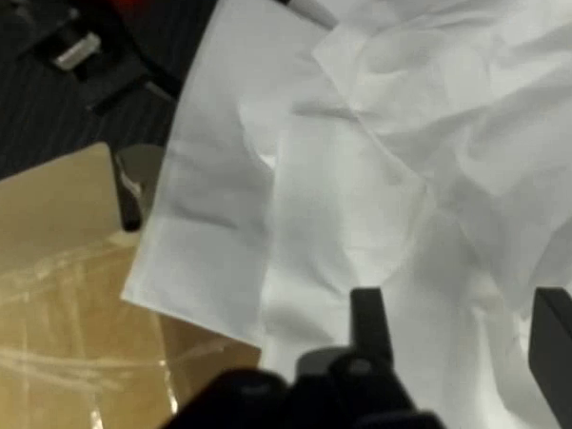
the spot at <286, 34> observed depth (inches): 9
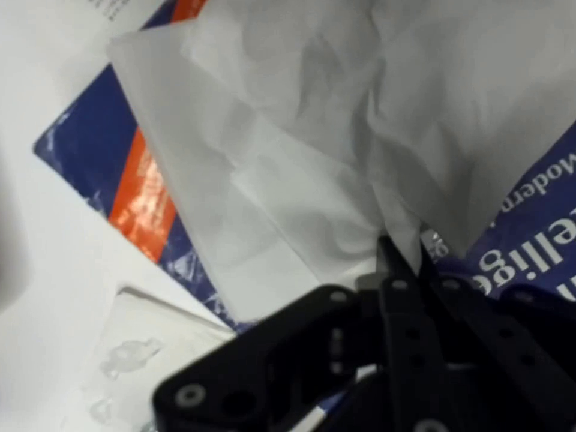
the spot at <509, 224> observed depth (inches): 7
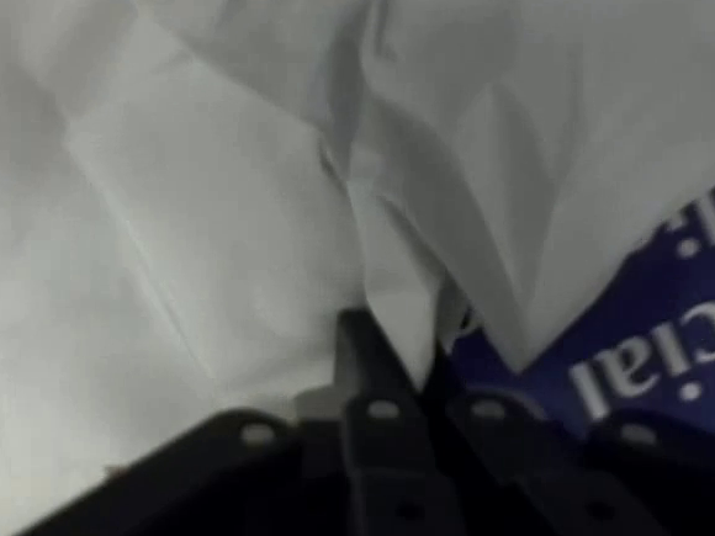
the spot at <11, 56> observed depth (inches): 6
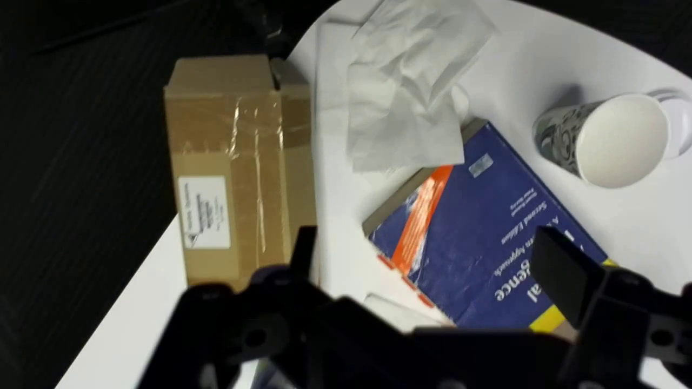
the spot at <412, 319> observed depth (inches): 20
